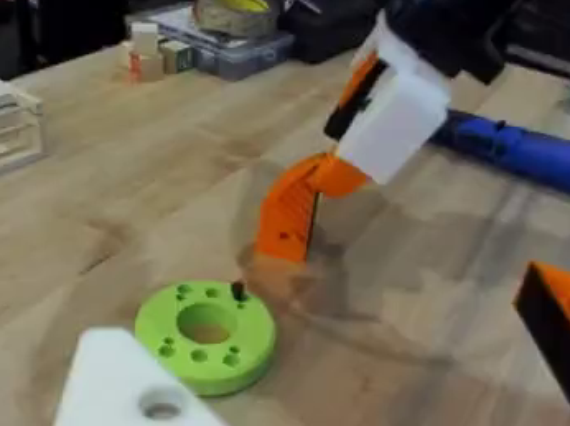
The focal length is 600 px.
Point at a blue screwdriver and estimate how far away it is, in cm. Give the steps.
Position in the image: (537, 143)
Endpoints: (519, 176), (532, 130)
Apparent size = √((532 − 519)² + (176 − 130)²) = 48 px
True size ≈ 4.7 cm
Distance from the camera = focal length × true size ÷ apparent size = 600 × 4.7 ÷ 48 = 58.8 cm
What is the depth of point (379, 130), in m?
0.347
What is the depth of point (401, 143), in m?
0.350
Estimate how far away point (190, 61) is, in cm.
76.0
